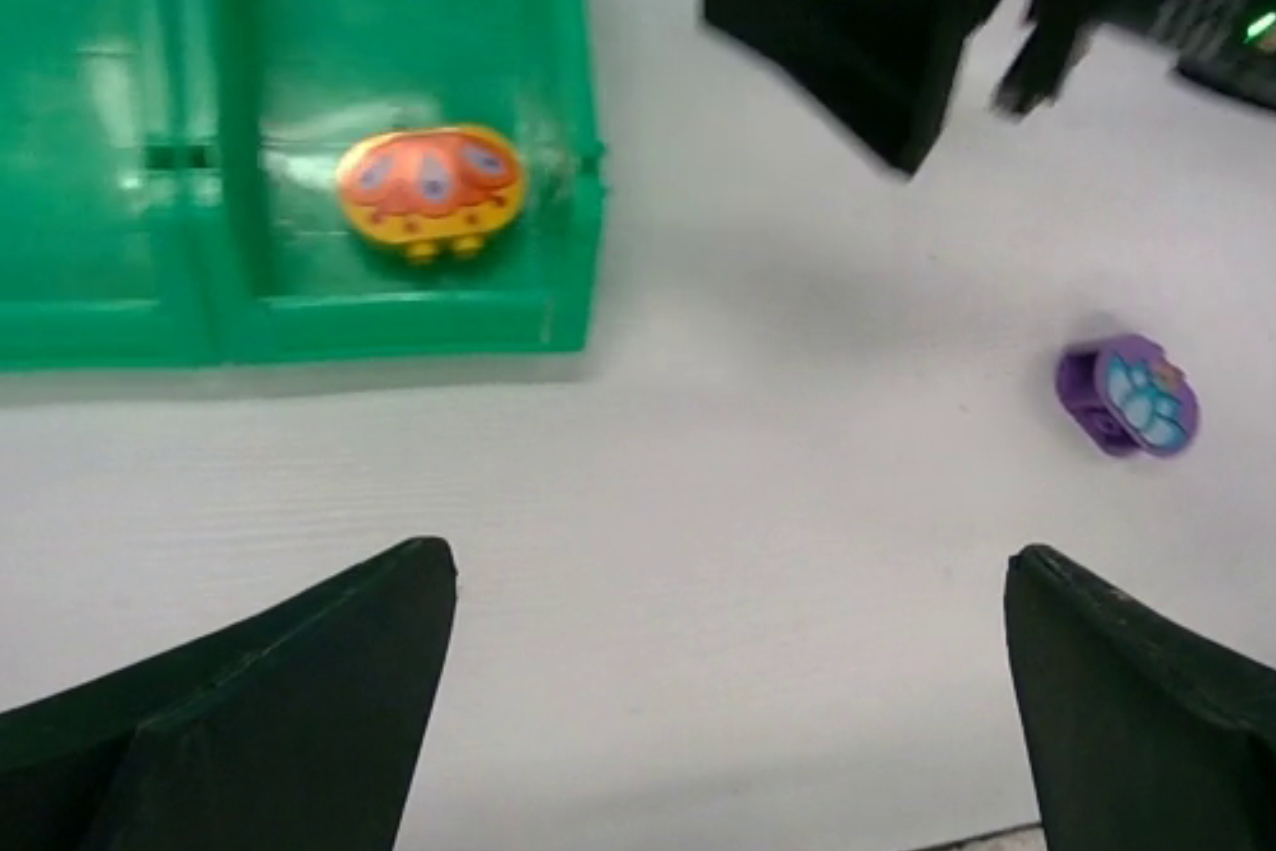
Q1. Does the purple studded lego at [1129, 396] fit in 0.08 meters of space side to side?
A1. Yes.

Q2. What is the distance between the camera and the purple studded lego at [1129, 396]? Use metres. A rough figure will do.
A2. 0.44 meters.

